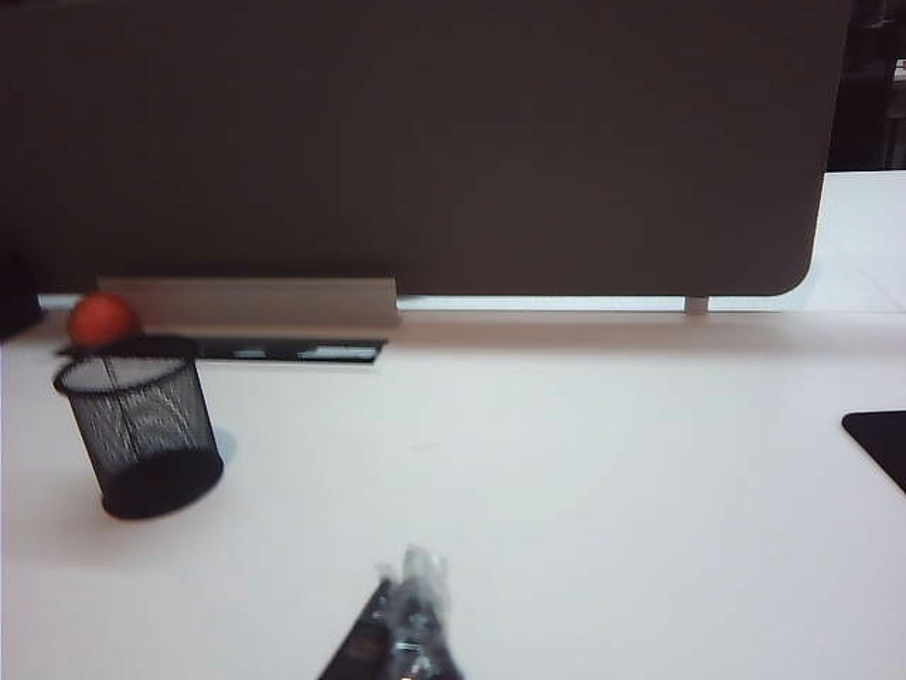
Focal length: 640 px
<question>The basket near (x=139, y=422) within 50 centimeters of the fingers' ends? (Y/N)</question>
<answer>Y</answer>
